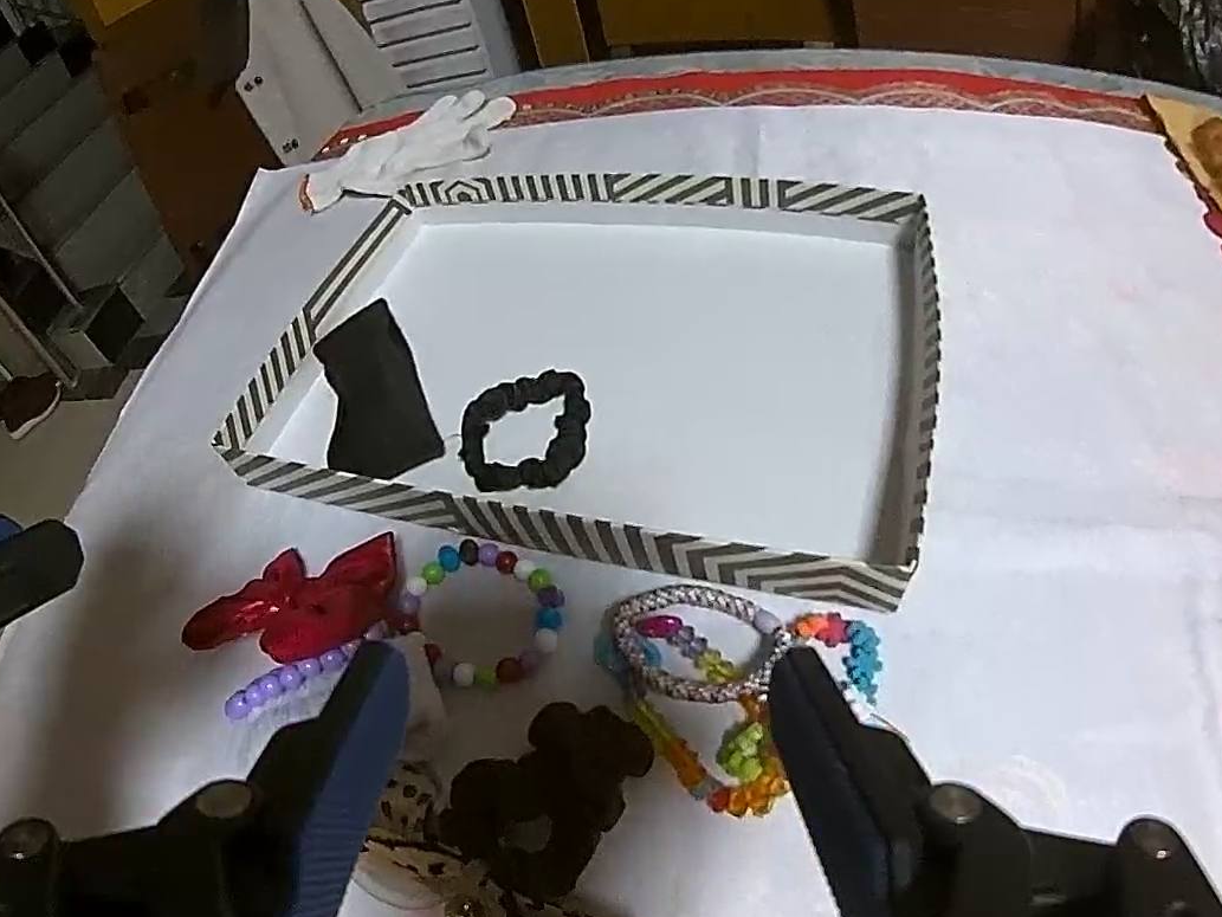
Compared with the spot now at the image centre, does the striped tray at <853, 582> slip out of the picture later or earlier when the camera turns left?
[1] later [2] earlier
2
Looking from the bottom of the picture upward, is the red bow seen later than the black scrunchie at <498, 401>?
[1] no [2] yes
1
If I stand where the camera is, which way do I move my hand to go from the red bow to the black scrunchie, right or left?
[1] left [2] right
2
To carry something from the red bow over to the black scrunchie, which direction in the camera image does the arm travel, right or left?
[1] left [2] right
2
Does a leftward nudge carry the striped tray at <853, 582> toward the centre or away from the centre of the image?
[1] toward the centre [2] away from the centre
1
